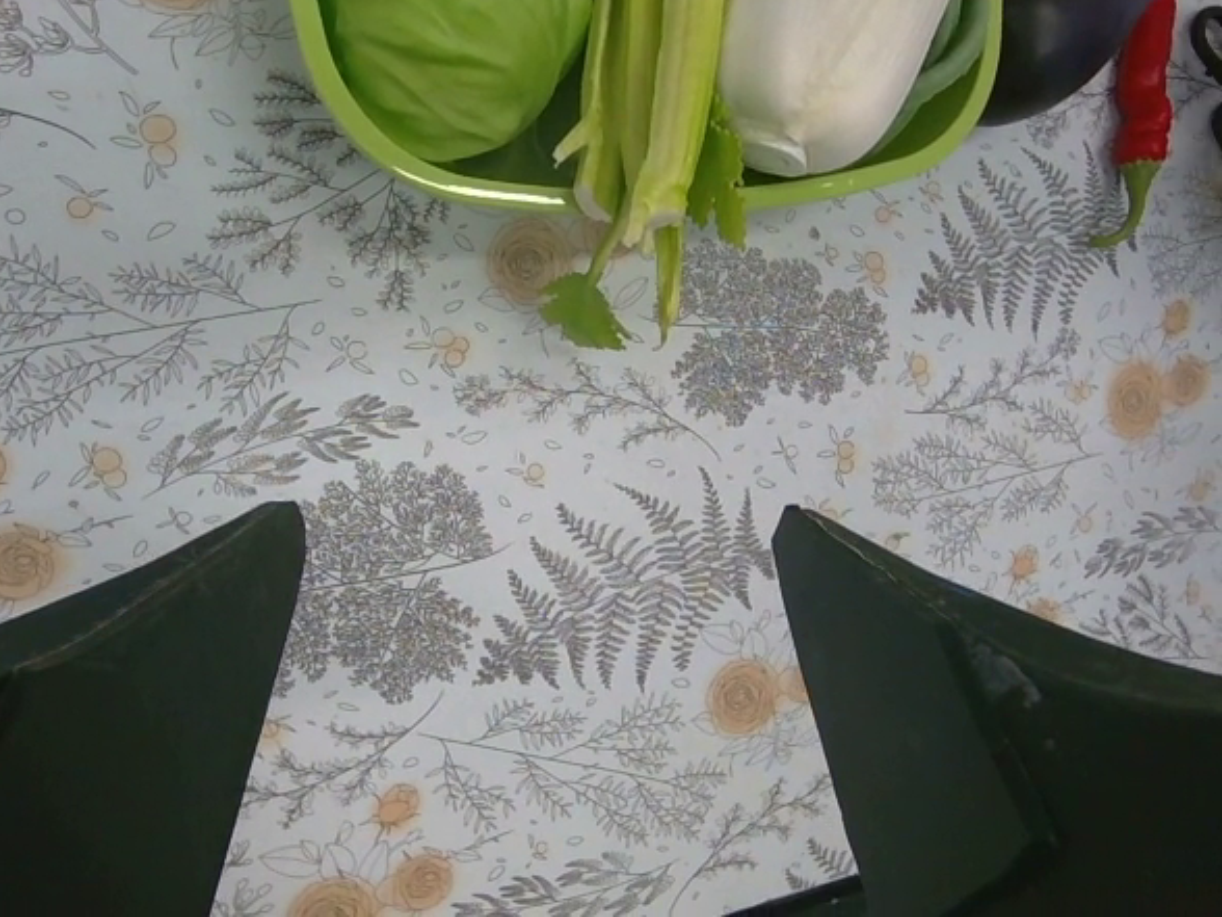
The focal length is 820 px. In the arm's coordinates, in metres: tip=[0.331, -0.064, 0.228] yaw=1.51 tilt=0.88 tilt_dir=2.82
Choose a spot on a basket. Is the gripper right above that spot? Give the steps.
Basket: pixel (524, 188)
Going straight down, the gripper lands at: (396, 450)
Offset right in the picture ≈ 0.032 m
Offset up in the picture ≈ 0.093 m
Picture right, in the arm's axes = (cos(yaw), sin(yaw)) = (cos(1.51), sin(1.51)) = (0.061, 0.998)
Picture up, in the arm's axes = (-sin(yaw), cos(yaw)) = (-0.998, 0.061)
Move = offset right × picture right + offset up × picture up = 0.032 × (0.061, 0.998) + 0.093 × (-0.998, 0.061) = (-0.091, 0.038) m
New position = tip + move = (0.331, -0.064) + (-0.091, 0.038) = (0.240, -0.026) m
Length of the move = √((-0.091)² + 0.038²) = 0.099 m
Lined up (within 0.02 m)? 0.099 ≥ 0.02, so no
